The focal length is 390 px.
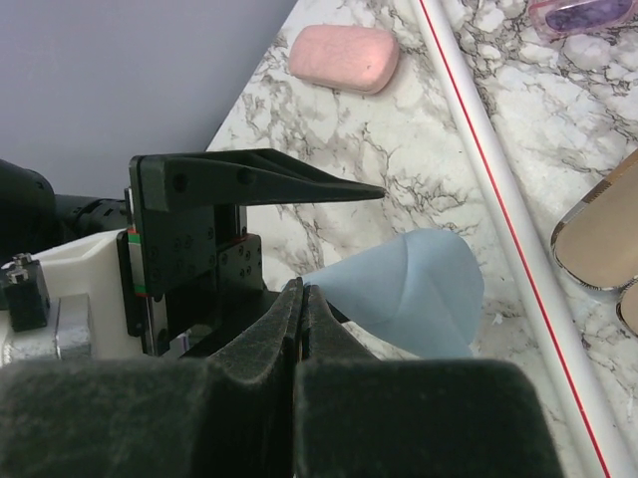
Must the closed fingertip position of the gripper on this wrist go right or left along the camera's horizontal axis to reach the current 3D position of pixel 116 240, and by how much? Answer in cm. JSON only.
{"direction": "left", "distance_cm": 8.0}

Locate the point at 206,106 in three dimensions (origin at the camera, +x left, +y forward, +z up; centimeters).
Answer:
(18.7, 63.2, 22.1)

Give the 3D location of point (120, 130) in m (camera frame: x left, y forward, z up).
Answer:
(0.310, 0.594, 0.170)

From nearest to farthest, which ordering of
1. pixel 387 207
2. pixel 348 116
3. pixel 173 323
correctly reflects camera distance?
1. pixel 173 323
2. pixel 387 207
3. pixel 348 116

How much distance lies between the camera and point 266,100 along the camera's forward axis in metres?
0.545

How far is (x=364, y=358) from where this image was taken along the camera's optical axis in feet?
0.254

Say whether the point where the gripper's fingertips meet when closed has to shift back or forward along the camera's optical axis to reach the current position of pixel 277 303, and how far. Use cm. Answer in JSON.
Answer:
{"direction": "back", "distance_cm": 2.8}

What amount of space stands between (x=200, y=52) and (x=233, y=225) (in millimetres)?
452

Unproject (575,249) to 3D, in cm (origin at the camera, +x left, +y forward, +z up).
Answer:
(-16.1, 24.5, -0.5)

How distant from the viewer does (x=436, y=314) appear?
0.179 metres

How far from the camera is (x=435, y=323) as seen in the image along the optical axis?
18.0 cm

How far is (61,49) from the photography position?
491 millimetres

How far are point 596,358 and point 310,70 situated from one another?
1.262ft

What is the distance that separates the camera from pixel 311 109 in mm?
481

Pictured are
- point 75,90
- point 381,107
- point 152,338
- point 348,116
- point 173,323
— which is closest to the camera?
point 152,338

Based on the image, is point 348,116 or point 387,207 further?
point 348,116

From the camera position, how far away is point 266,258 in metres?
0.485

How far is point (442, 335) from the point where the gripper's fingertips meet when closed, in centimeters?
7.4

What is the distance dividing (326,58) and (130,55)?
29.5cm

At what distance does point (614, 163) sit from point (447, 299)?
187 millimetres

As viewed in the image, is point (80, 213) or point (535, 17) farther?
point (535, 17)

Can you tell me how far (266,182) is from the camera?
0.606ft

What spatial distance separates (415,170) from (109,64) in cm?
44.6

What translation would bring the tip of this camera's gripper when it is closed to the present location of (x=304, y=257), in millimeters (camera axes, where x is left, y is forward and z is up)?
(14, 295, 2)

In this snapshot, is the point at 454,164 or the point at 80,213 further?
the point at 454,164

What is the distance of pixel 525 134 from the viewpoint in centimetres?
30.9

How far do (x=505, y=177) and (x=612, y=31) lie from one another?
0.427 feet
